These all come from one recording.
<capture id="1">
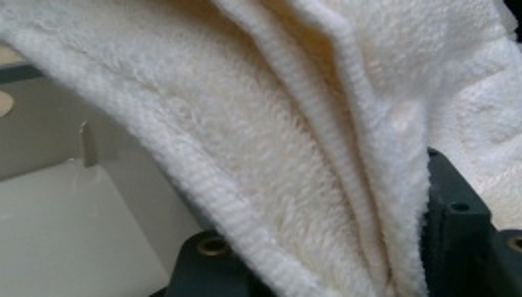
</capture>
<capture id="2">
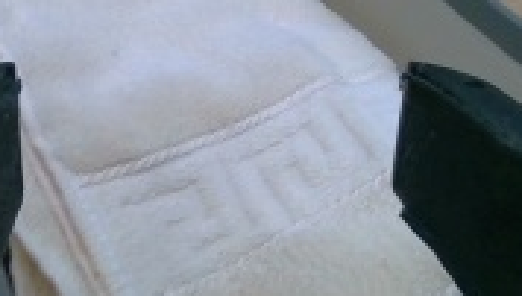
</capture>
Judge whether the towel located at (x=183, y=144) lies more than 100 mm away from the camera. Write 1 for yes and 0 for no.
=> 1
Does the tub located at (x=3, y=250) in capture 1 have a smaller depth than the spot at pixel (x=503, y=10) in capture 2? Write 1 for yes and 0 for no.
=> 0
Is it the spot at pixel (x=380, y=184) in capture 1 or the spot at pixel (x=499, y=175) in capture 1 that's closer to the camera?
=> the spot at pixel (x=380, y=184) in capture 1
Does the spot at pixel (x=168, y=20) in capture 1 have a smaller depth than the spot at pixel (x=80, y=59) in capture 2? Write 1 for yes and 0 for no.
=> 1
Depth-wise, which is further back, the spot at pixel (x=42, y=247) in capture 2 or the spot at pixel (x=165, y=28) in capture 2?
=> the spot at pixel (x=165, y=28) in capture 2
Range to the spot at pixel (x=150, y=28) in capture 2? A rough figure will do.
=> 241 mm
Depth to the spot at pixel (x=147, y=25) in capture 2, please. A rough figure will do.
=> 242 mm
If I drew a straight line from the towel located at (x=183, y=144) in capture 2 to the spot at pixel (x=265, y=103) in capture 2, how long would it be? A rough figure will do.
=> 37 mm
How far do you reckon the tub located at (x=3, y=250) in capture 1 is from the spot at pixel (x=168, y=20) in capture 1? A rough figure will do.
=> 270 mm
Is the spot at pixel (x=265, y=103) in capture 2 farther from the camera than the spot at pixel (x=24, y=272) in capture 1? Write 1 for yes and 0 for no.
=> 0
